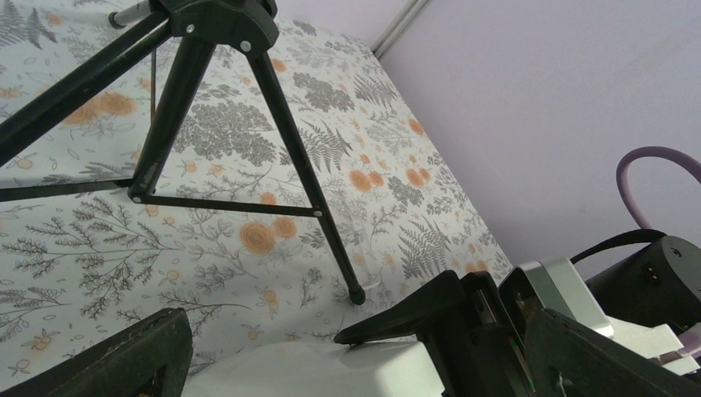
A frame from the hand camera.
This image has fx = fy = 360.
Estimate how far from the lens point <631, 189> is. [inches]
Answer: about 24.1 in
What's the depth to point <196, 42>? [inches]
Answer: about 8.0 in
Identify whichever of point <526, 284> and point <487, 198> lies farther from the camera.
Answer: point <487, 198>
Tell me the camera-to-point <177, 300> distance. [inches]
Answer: about 12.0 in
